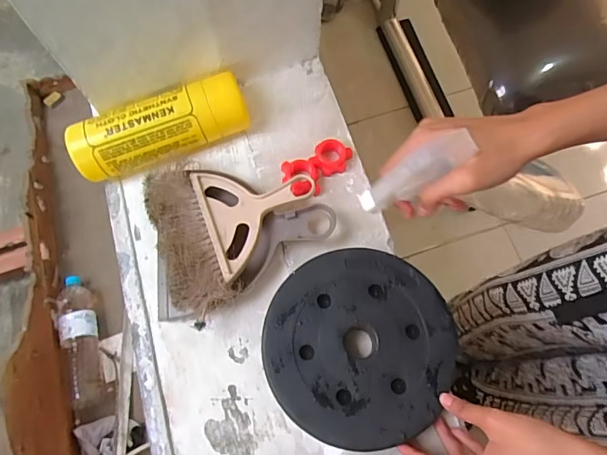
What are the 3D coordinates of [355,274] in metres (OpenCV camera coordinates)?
(0.051, 0.046, 0.438)

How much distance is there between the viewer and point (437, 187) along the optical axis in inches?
12.40

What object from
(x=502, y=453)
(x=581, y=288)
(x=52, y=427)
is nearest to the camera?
(x=502, y=453)

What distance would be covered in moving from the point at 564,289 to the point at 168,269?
0.446m

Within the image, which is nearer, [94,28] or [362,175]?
[94,28]

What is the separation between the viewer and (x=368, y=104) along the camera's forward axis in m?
1.214

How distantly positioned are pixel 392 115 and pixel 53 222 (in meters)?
0.958

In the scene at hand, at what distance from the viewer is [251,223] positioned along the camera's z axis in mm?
456

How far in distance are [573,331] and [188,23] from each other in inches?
22.02

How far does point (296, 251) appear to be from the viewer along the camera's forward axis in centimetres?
47.6

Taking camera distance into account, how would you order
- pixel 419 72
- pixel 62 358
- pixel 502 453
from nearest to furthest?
pixel 502 453 → pixel 62 358 → pixel 419 72

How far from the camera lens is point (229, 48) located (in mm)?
476

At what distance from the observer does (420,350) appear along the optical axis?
418mm

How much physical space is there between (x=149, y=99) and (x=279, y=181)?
0.163 m

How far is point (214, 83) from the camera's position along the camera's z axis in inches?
19.16

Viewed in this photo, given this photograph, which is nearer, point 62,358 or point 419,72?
point 62,358

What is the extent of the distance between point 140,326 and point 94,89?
0.816 ft

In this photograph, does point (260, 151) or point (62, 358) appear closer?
point (260, 151)

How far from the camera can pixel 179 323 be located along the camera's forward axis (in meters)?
0.457

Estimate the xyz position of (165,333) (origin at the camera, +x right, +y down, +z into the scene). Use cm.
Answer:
(-14.1, 10.9, 45.6)

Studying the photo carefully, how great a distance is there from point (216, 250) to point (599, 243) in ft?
1.360

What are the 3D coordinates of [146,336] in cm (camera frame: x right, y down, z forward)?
(-15.9, 11.0, 45.3)

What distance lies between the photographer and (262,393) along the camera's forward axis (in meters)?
0.434
